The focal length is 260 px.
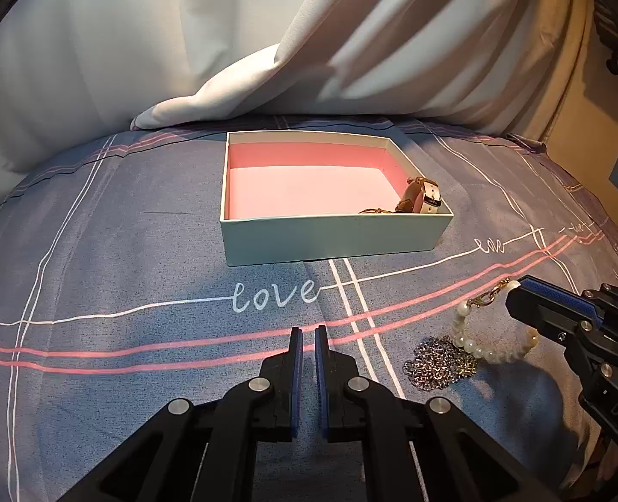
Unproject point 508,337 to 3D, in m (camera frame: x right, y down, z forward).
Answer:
(0.174, 0.072, 0.170)

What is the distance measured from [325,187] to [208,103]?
0.640ft

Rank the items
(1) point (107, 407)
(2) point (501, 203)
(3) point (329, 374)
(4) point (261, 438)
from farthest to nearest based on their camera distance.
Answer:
(2) point (501, 203) → (1) point (107, 407) → (3) point (329, 374) → (4) point (261, 438)

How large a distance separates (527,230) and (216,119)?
0.494 metres

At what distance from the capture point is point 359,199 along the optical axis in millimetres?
283

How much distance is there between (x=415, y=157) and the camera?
0.355 m

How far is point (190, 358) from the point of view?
5.63 inches

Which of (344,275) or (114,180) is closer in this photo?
(344,275)

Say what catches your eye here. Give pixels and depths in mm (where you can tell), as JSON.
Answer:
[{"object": "gold chain", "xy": [374, 211]}, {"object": "bracelet", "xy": [472, 342]}, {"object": "silver chain", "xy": [438, 364]}, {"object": "cardboard box", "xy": [331, 239], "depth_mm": 202}, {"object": "watch", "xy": [427, 195], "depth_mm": 210}]

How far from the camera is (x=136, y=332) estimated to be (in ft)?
0.487

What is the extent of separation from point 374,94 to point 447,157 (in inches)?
6.43

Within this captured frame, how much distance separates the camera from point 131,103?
1.052 ft

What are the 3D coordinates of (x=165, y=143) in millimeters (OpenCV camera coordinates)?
(-215, -165, 332)

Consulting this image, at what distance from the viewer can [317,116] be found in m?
0.413

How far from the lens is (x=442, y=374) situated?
6.01 inches

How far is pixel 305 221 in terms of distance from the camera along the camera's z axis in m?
0.182

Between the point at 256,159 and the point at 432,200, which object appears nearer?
the point at 432,200

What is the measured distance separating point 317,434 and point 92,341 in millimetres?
171
